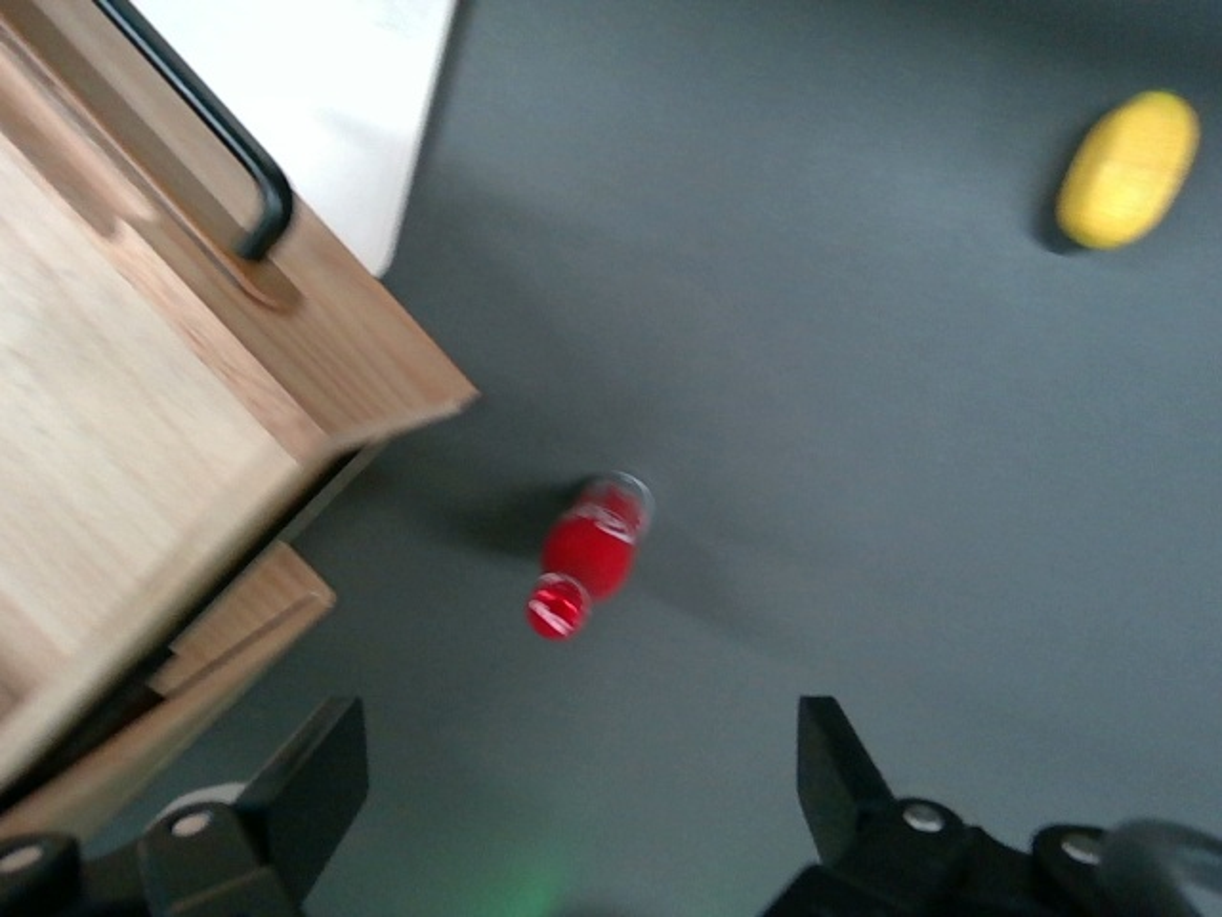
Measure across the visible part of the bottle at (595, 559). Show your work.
Real size ≈ 5.5 cm
Edge pixels: (546, 539), (629, 573)
Size in pixels = √((629 − 546)² + (573 − 539)²) = 90 px
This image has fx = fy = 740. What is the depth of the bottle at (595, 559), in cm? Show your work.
Depth = focal length × real size / size in pixels = 740 × 5.5 / 90 = 45.2 cm
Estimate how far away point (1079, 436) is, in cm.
49.7
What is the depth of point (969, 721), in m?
0.557
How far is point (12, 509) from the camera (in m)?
0.345
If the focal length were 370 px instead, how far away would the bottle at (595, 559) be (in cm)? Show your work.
Depth = focal length × real size / size in pixels = 370 × 5.5 / 90 = 22.6 cm
